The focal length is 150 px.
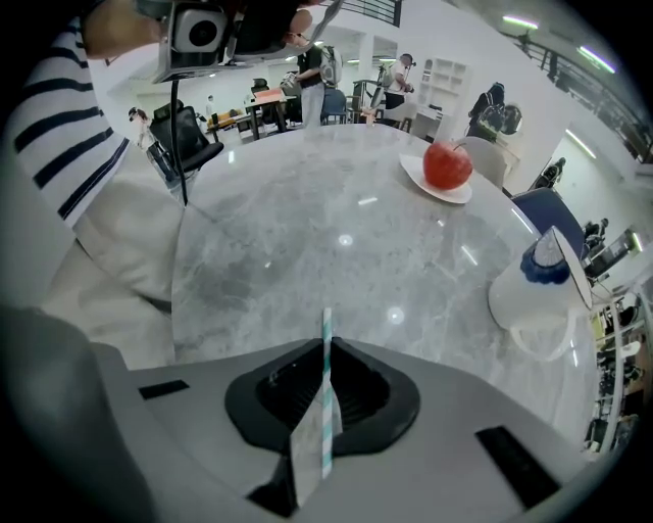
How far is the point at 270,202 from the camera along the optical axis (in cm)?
18.8

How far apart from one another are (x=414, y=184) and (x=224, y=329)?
0.316 m

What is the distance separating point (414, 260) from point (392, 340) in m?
0.082

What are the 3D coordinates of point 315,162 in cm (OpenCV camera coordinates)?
(-2.1, -17.8, 24.7)

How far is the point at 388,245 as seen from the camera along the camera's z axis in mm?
153

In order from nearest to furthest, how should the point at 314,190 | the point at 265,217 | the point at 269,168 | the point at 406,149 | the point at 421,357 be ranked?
1. the point at 421,357
2. the point at 265,217
3. the point at 314,190
4. the point at 269,168
5. the point at 406,149

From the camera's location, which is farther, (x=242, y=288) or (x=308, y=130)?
(x=308, y=130)

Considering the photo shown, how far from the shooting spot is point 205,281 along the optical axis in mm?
131

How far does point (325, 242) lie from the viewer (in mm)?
154

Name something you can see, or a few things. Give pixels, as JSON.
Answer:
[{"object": "cup", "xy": [530, 297]}]

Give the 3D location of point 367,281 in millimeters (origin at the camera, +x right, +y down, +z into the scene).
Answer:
(36, 17, 133)

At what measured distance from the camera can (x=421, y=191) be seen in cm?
21.0

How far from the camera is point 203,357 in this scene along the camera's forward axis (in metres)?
0.095

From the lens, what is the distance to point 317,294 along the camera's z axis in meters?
0.127

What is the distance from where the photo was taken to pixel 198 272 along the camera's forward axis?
5.33 inches

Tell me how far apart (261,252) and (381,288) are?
11.9 centimetres

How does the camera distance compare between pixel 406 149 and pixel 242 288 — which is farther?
pixel 406 149

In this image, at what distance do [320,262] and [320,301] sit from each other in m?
0.038
